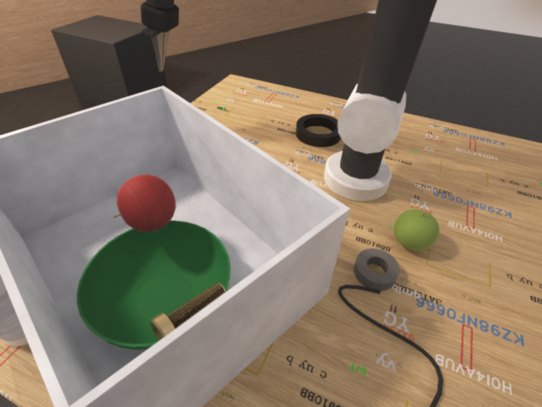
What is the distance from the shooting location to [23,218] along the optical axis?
522mm

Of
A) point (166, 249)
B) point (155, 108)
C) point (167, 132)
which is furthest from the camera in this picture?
point (167, 132)

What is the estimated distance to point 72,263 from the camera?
19.85 inches

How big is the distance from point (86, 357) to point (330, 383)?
29.6 cm

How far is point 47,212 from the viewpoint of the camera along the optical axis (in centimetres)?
54.4

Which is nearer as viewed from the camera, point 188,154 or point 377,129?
point 377,129

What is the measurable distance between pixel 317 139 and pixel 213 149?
292mm

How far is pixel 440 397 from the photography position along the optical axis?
0.383m

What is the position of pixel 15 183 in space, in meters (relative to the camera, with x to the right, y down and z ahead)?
(-0.372, -0.029, 0.488)

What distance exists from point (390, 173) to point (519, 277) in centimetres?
25.8

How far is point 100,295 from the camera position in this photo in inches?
17.20

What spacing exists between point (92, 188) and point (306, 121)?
0.482 m

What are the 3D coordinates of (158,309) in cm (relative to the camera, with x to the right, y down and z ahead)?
(-15.0, 14.2, 44.9)

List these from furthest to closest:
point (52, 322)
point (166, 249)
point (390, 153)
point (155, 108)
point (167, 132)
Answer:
point (390, 153)
point (167, 132)
point (155, 108)
point (166, 249)
point (52, 322)

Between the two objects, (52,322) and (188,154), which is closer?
(52,322)

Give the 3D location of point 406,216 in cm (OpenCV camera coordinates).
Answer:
(21.1, 2.1, 52.2)

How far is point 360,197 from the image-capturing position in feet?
2.016

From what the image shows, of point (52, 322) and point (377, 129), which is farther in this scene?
point (377, 129)

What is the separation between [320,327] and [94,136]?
44.9 centimetres

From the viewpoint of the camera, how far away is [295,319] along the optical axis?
441mm

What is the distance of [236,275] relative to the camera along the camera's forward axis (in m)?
0.496

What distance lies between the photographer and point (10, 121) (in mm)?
2126

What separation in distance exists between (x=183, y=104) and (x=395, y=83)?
0.327 meters
